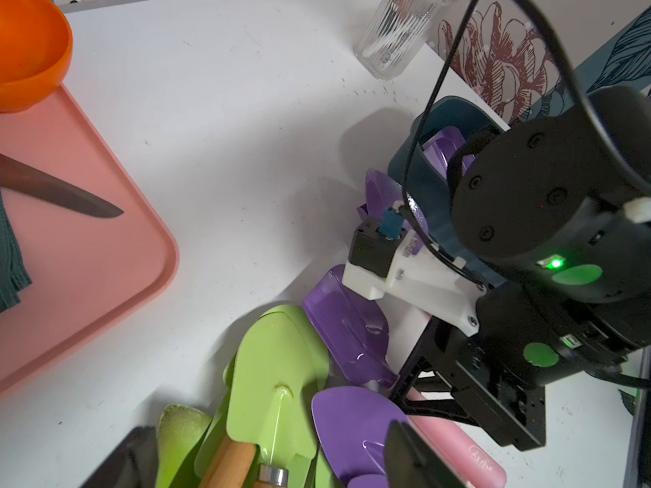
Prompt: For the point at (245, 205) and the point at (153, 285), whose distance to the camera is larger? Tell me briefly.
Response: The point at (245, 205) is deeper.

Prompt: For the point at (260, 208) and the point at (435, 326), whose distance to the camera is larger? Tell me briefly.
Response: The point at (260, 208) is deeper.

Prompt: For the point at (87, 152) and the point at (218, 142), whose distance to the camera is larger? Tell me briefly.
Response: The point at (218, 142) is deeper.

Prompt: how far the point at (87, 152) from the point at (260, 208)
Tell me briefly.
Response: It's about 0.156 meters.

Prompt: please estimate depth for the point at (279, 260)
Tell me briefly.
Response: The depth is 0.307 meters.

